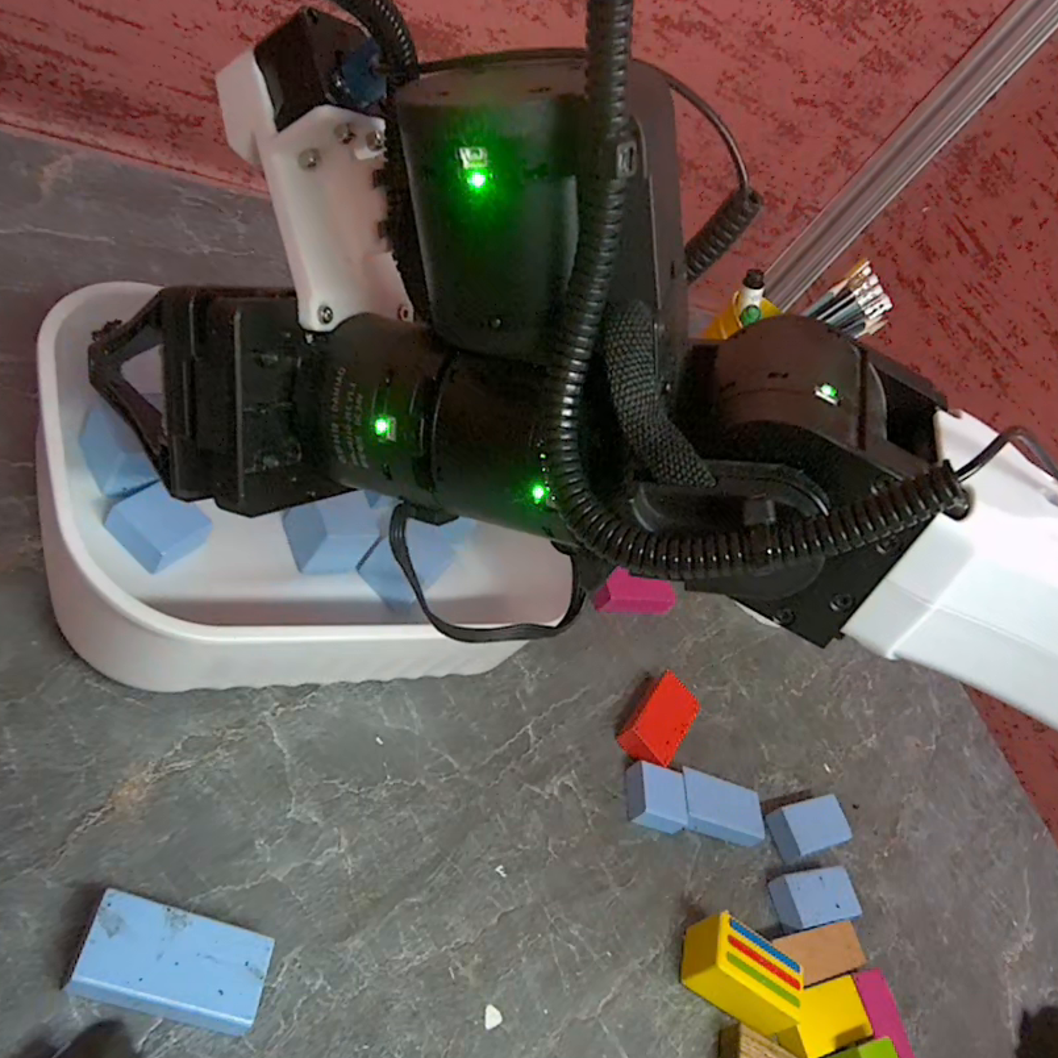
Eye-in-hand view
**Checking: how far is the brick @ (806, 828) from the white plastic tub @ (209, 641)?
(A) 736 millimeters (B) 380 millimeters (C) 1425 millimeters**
B

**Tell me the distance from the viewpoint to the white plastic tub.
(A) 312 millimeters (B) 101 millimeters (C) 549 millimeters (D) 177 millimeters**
A

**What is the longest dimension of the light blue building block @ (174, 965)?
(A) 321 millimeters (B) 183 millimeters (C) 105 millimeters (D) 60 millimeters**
D

